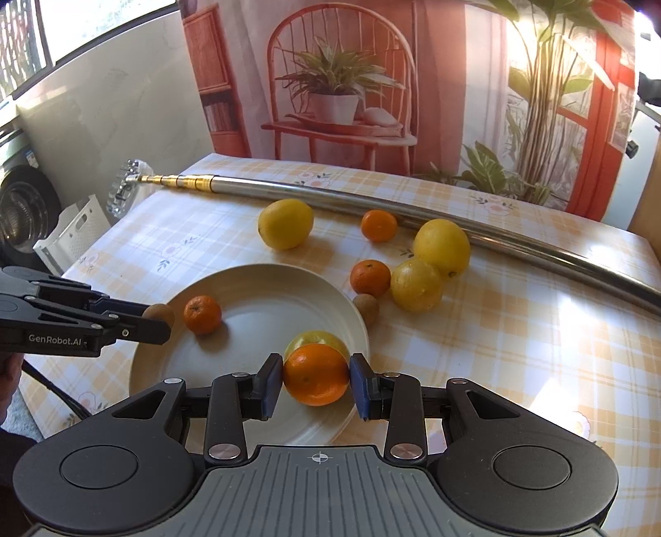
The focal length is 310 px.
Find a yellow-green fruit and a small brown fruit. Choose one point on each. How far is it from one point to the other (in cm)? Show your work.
Yellow-green fruit: at (285, 222), depth: about 31.5 cm
Small brown fruit: at (366, 302), depth: about 25.3 cm
Offset in the image plane: about 10.9 cm
Depth offset = 31.5 - 25.3 = 6.2 cm
Total distance = sqrt(offset in the image plane^2 + depth offset^2) = sqrt(10.9^2 + 6.2^2) = 12.5 cm
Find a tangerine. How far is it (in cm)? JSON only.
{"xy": [315, 374], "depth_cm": 12.8}
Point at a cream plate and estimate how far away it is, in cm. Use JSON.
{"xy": [269, 305], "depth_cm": 28.4}
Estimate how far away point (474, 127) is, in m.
0.549
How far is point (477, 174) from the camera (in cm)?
62.0
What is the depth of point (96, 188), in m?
1.125
